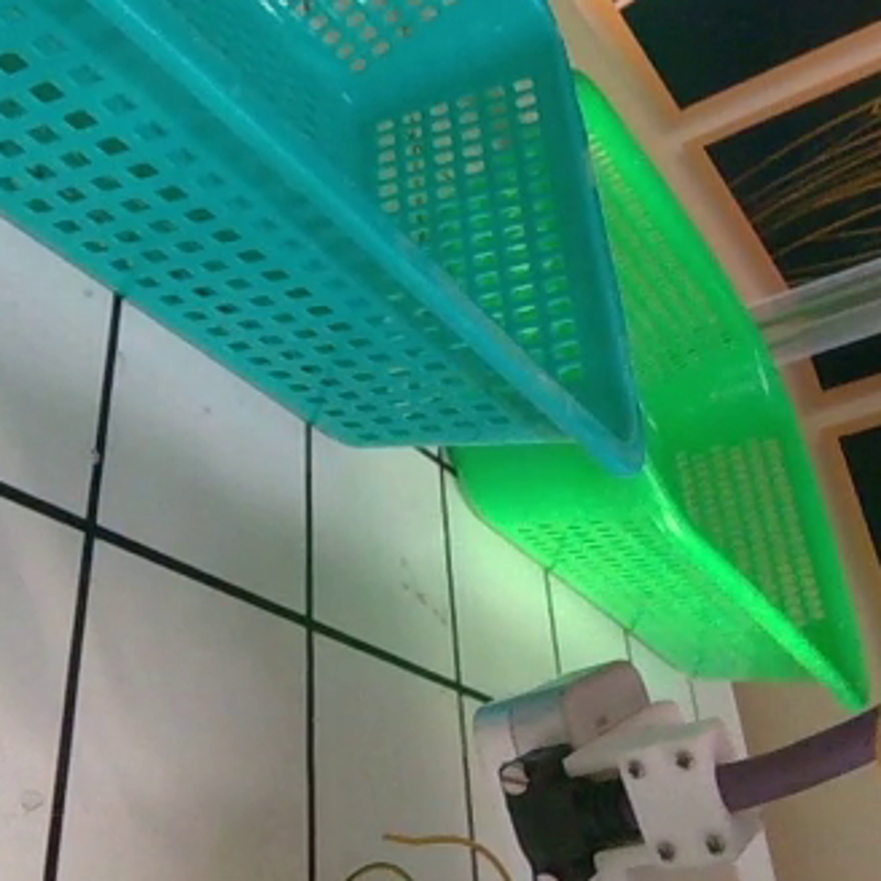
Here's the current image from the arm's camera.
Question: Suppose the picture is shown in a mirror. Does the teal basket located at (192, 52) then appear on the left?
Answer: no

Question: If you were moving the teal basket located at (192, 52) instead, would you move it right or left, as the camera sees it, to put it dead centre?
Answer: right

